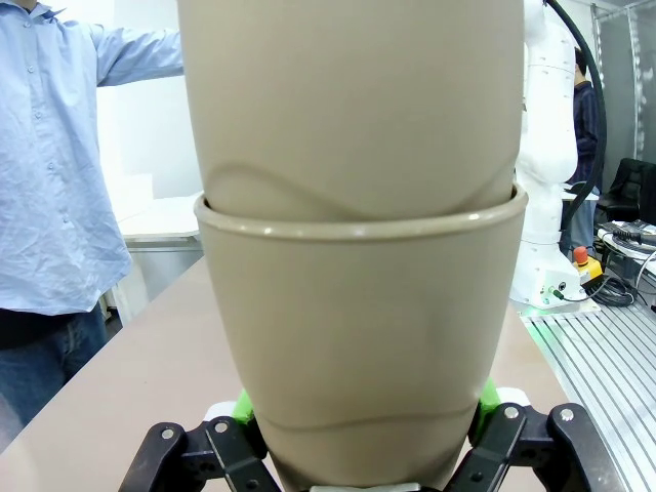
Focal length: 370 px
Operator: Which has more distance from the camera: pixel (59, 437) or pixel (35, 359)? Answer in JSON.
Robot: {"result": "pixel (35, 359)"}
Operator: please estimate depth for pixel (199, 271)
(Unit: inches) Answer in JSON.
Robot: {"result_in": 29.2}
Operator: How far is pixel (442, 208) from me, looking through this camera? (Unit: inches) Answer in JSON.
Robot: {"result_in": 2.1}
